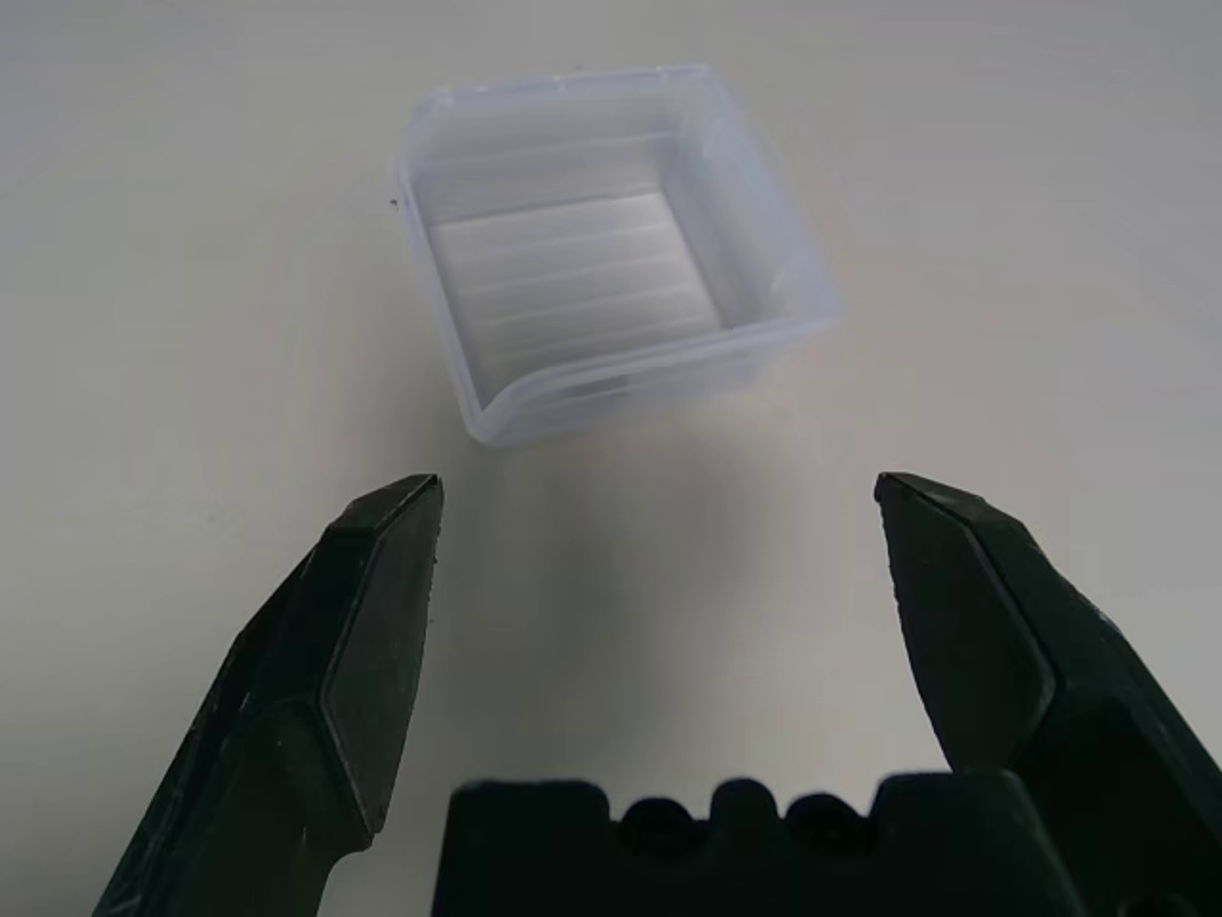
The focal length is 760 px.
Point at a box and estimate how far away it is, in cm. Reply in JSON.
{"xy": [631, 373], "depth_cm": 20.1}
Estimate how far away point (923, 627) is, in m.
0.107
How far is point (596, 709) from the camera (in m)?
0.191
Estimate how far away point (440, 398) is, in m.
0.219
